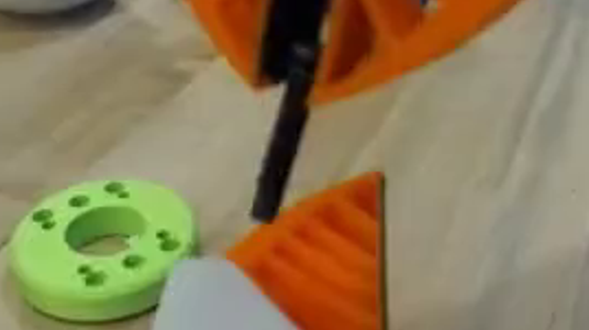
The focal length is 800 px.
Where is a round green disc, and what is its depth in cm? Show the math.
Position in the image: (99, 243)
Edges: (12, 251), (192, 251)
Size in the image = 192 - 12 = 180 px
True size ≈ 8.4 cm
Distance = focal length * true size / size in the image = 800 * 8.4 / 180 = 37.3 cm
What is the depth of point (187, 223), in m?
0.402
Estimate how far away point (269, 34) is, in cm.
14.3
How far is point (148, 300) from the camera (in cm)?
37.5
